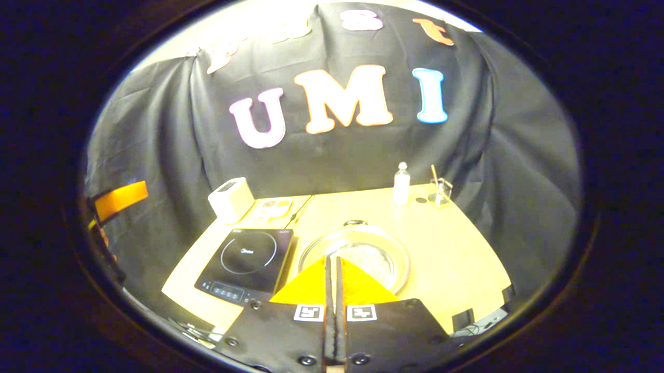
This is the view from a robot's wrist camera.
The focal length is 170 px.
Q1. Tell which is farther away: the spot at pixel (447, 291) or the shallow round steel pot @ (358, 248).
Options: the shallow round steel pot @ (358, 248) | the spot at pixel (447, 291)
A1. the shallow round steel pot @ (358, 248)

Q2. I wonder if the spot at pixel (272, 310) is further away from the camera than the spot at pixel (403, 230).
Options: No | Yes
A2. No

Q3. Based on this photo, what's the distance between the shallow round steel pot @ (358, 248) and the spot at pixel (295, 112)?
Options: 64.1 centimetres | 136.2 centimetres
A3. 64.1 centimetres

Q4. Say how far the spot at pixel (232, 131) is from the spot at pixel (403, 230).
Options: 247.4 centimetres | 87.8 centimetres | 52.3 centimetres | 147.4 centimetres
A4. 87.8 centimetres

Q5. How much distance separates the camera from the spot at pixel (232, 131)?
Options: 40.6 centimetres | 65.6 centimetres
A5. 65.6 centimetres

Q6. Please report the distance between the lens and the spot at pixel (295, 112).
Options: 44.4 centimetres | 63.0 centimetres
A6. 63.0 centimetres

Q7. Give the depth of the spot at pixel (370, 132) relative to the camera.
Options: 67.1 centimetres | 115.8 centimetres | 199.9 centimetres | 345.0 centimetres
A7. 67.1 centimetres

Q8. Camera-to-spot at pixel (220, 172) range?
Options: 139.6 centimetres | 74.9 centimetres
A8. 74.9 centimetres

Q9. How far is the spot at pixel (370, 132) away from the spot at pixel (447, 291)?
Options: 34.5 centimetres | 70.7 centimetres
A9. 70.7 centimetres

